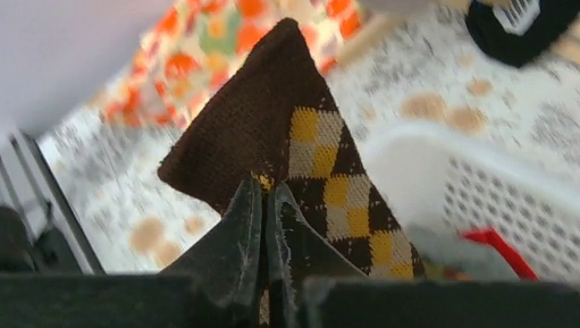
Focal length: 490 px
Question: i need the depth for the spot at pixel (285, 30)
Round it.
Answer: It's about 16 centimetres away.

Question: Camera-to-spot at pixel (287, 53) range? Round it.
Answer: The depth is 16 centimetres.

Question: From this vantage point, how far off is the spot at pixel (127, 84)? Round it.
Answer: Around 63 centimetres.

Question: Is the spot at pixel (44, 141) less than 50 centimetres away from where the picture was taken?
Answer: no

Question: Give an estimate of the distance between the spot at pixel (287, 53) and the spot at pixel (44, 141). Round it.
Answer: Around 59 centimetres.

